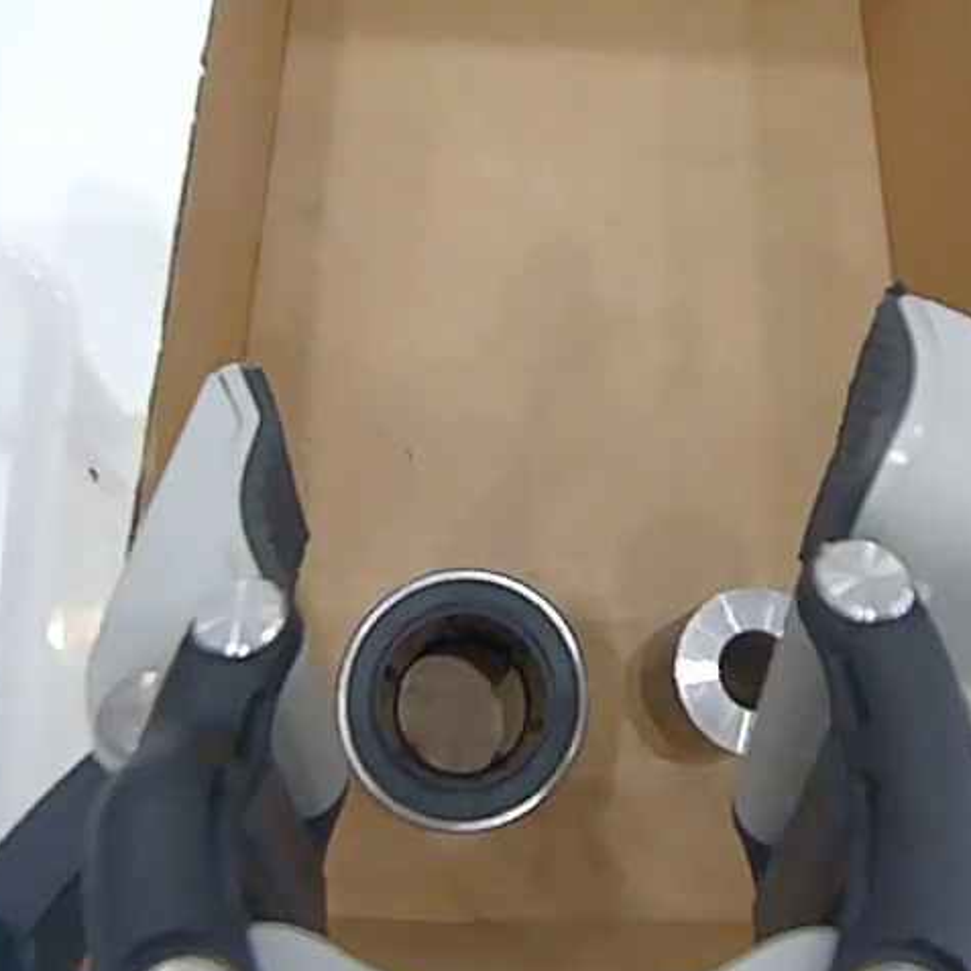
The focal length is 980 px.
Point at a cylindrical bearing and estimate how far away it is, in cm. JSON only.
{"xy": [463, 676], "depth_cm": 25.5}
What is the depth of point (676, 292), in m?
0.309
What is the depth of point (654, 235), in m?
0.314
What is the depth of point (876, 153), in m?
0.333
